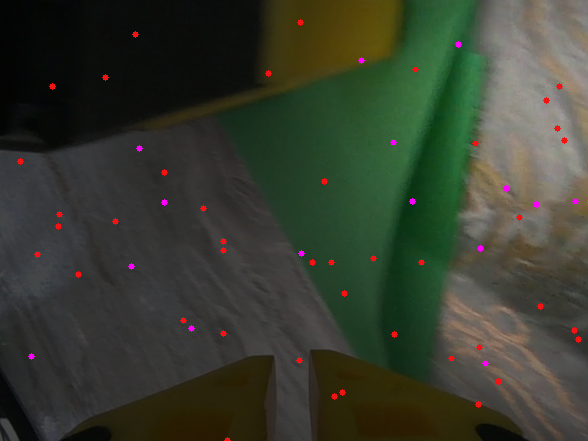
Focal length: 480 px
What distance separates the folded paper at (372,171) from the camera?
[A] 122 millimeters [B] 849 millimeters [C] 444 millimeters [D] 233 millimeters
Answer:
[A] 122 millimeters
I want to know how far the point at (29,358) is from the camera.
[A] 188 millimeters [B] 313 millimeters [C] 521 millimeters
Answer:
[B] 313 millimeters
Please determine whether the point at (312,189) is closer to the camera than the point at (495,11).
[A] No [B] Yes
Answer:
[A] No
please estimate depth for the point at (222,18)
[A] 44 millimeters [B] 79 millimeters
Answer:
[B] 79 millimeters
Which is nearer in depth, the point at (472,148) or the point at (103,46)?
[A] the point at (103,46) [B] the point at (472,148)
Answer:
[A] the point at (103,46)
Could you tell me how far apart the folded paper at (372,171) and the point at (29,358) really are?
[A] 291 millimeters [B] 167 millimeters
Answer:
[A] 291 millimeters
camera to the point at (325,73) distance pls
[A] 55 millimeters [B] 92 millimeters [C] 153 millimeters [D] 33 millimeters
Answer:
[B] 92 millimeters
